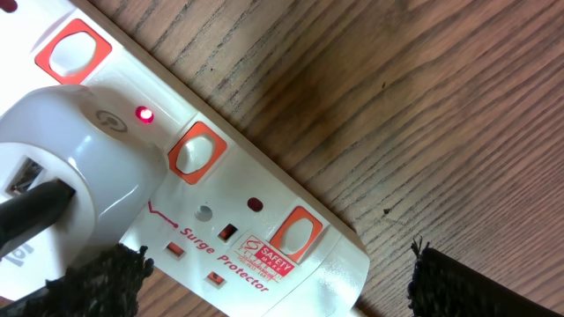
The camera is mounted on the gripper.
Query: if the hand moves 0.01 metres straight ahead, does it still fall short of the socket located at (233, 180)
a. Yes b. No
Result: a
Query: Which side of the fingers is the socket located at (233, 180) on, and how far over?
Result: left 0.018 metres
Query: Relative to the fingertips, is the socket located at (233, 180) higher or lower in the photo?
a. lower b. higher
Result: b
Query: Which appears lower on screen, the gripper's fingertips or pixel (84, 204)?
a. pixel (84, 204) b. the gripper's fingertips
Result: b
